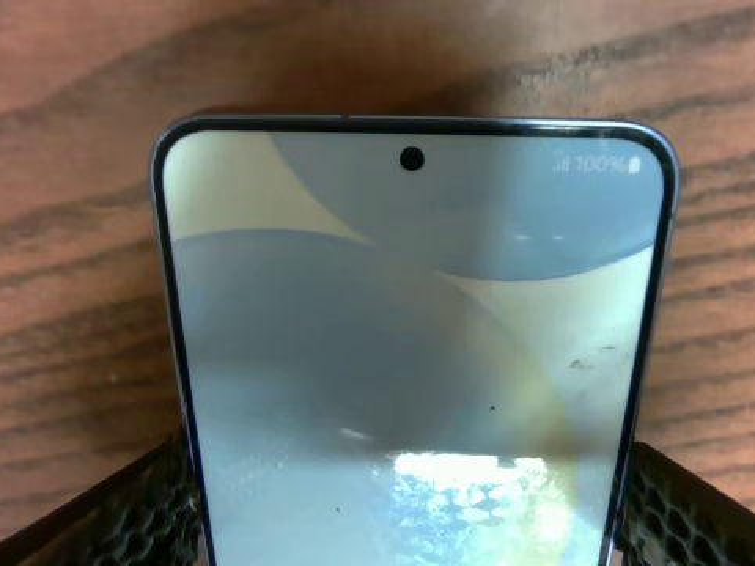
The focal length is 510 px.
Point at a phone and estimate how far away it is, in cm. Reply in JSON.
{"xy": [411, 258], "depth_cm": 7.6}
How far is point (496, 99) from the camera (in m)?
0.08
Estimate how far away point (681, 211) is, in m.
0.08
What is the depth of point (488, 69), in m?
0.07
